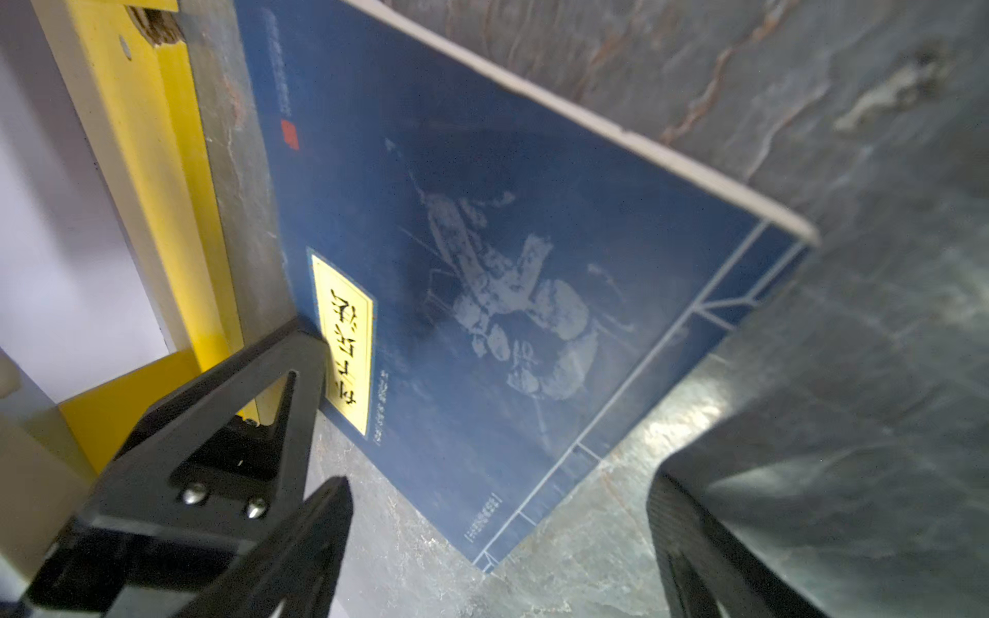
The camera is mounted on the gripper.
- depth at the yellow label: 14.9 cm
- the yellow label sideways distance from gripper: left: 6.4 cm
- Up/down to aim the jaws at the yellow label (camera frame): up
